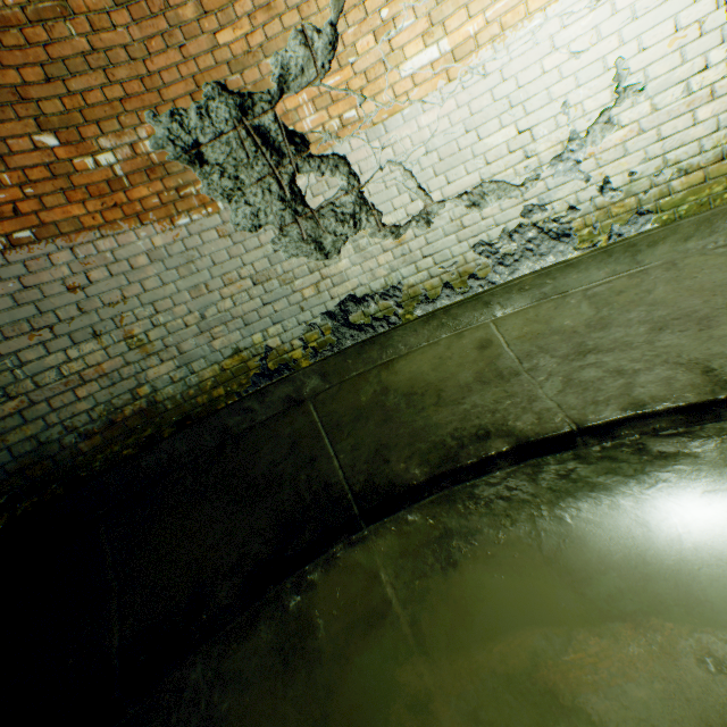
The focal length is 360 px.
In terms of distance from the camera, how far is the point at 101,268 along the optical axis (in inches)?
108

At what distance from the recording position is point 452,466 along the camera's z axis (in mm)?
1991

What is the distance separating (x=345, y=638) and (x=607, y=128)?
3447mm

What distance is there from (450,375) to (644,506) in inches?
60.7

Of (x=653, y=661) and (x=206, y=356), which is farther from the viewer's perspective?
(x=206, y=356)

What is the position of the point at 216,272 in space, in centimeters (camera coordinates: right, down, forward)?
(-124, -77, 305)

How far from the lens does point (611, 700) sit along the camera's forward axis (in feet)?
3.11

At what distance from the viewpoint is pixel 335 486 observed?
89.2 inches

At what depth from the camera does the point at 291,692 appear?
1.32 m

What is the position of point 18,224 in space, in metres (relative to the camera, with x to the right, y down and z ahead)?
(-2.37, -0.96, 2.50)

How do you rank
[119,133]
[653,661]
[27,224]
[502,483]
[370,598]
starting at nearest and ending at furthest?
[653,661] < [370,598] < [502,483] < [27,224] < [119,133]

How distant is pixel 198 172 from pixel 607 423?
333 cm

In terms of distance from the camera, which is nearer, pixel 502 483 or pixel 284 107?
pixel 502 483

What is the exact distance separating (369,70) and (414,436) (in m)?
2.77

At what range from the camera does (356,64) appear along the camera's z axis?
278cm

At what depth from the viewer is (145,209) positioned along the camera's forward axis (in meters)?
2.84

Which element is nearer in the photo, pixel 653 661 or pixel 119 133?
pixel 653 661

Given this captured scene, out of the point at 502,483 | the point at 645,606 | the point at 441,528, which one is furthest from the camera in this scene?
the point at 502,483

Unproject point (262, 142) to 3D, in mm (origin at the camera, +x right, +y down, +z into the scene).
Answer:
(-815, -1791, 2947)

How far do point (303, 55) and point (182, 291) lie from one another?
205cm

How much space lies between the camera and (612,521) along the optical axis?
4.66 ft

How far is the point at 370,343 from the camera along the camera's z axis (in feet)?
10.7

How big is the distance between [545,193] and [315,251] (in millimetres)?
1895
